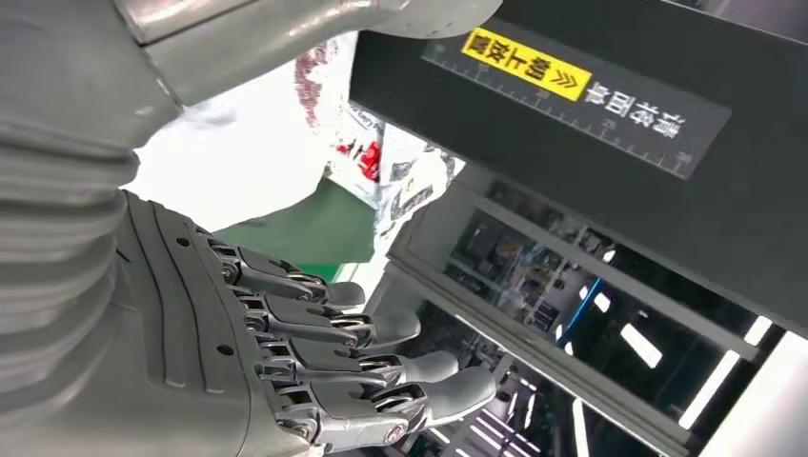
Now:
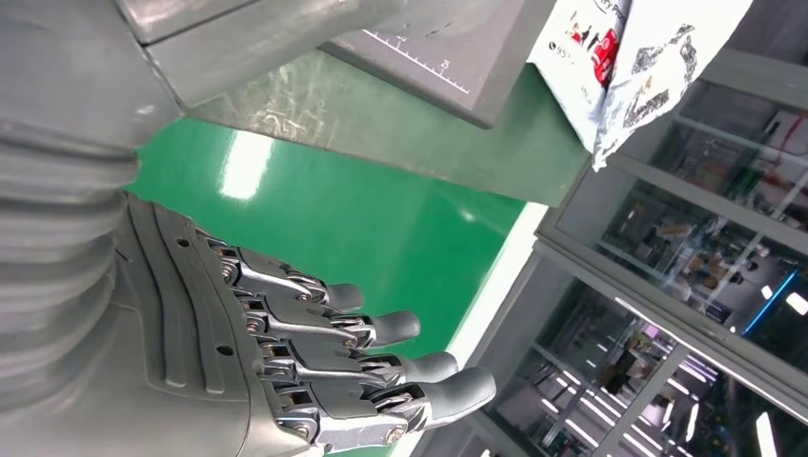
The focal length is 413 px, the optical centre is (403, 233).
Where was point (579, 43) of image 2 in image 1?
[345, 153]
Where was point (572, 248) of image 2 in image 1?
[421, 270]
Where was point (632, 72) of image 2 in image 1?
[390, 180]
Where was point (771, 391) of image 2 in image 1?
[572, 384]
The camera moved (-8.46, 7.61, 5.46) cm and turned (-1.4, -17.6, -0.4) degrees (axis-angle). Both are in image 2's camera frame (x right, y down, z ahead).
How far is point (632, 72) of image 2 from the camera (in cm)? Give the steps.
Match in image 1: (390, 180)
Lens distortion: small
Corrected for the turn = (390, 180) rotated by (1.4, 17.6, 0.4) degrees = (520, 168)
Disparity in x = 520 - 632 = -112 px
Pixels from centre = 520 - 403 = 117 px
Depth = (focal length × move right - pixels from centre × move ahead) / disparity = (413 × (-8.46) - 117 × 5.46) / (-112) = (-3493.98 - 638.82) / (-112) = -4132.8 / (-112) = 36.9 cm
